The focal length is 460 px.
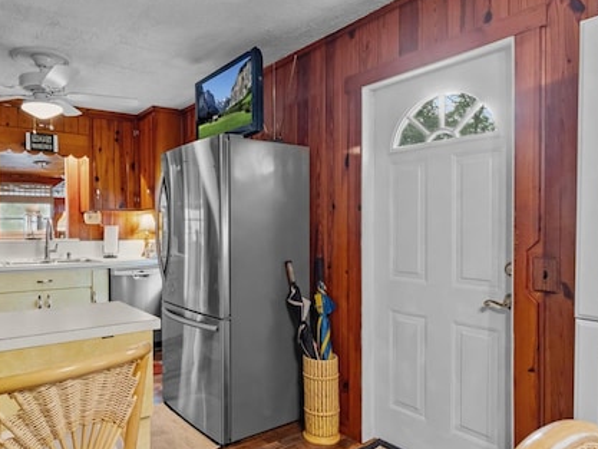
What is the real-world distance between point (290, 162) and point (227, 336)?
1.14 meters

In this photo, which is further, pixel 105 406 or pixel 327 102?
pixel 327 102

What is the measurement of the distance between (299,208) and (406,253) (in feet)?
2.46

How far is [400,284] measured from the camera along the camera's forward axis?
2.61 metres

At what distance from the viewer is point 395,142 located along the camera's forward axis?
8.63ft

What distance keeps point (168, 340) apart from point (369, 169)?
1.76m

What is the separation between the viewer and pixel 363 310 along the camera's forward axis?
2714mm

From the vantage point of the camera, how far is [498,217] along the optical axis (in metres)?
2.19

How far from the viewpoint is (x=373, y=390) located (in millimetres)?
2721

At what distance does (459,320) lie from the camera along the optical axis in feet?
7.72

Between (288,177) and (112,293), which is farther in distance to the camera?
(112,293)

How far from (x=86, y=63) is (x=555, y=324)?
3279 millimetres

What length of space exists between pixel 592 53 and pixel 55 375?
1790 mm

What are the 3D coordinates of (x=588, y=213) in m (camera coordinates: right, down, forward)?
(0.92, -0.04, 1.57)

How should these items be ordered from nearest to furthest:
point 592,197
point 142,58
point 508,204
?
point 592,197 < point 508,204 < point 142,58

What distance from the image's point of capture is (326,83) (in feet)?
9.64

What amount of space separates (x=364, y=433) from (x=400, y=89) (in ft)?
6.44

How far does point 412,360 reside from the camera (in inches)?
101

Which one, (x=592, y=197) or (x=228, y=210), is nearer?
(x=592, y=197)

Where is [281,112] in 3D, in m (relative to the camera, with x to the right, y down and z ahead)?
(-0.13, -0.80, 3.30)

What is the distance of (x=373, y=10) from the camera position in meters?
2.60

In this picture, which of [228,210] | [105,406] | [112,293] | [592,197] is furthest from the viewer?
[112,293]

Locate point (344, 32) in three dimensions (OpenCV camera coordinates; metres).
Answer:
(0.27, -1.16, 2.81)
